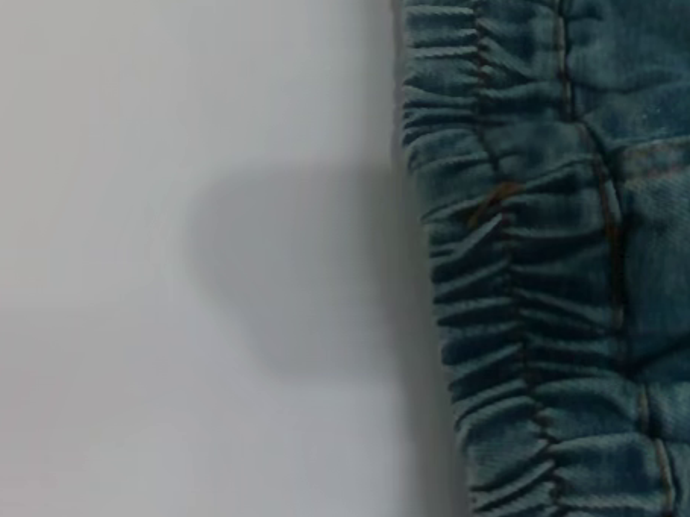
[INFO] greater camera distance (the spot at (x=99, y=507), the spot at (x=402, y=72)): the spot at (x=402, y=72)
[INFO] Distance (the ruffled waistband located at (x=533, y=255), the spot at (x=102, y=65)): 12.6 cm
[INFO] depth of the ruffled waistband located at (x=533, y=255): 22.6 cm
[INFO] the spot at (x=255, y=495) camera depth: 21.9 cm
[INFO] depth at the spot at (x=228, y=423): 22.4 cm
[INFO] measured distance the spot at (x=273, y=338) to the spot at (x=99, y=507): 5.5 cm
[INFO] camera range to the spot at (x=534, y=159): 23.3 cm
